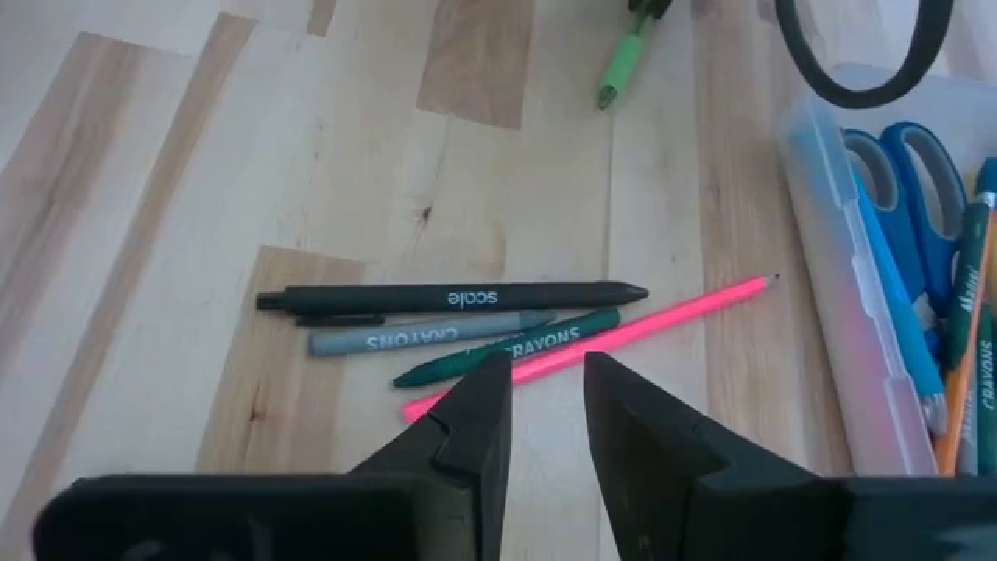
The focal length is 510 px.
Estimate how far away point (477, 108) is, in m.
0.224
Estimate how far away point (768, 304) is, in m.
0.222
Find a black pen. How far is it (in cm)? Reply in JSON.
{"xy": [302, 301], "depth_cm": 17.3}
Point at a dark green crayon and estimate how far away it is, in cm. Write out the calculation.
Position in the image: (558, 334)
Edges: (393, 384), (618, 316)
Size in the image = √((618 - 393)² + (384 - 316)²) = 235 px
Physical size ≈ 8.9 cm
Distance = focal length × physical size / size in the image = 510 × 8.9 / 235 = 19.3 cm
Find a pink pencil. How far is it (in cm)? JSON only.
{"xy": [662, 320], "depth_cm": 20.3}
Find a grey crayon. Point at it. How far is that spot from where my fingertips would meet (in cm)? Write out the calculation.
Where the fingertips would meet: at (548, 371), depth ≈ 10.9 cm
Grey crayon: at (399, 335), depth ≈ 17.8 cm
Ahead = object depth - fingertip depth = 17.8 - 10.9 = 6.9 cm
Right of the fingertips ≈ -4.6 cm
Down from the fingertips ≈ -0.1 cm
Straight-line distance = √(ahead² + right² + down²) = √(6.9² + (-4.6)² + (-0.1)²) = 8.3 cm
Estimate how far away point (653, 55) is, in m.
0.259
